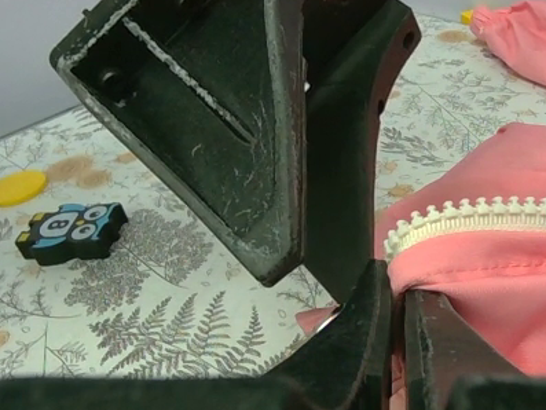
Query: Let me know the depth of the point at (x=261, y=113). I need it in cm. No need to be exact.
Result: 16 cm
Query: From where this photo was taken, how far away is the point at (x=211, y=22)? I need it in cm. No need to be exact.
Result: 17 cm
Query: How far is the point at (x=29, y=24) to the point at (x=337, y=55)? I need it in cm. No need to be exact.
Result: 63 cm
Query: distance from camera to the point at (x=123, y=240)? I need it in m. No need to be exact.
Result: 0.50 m
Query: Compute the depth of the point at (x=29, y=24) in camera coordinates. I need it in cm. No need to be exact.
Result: 76 cm
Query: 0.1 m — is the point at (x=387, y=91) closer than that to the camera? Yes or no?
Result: no
